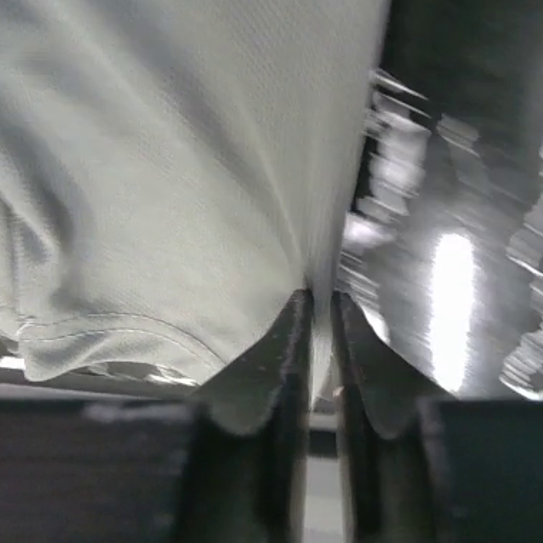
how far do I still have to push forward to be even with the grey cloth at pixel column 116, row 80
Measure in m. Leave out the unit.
0.034

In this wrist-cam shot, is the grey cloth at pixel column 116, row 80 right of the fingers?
No.

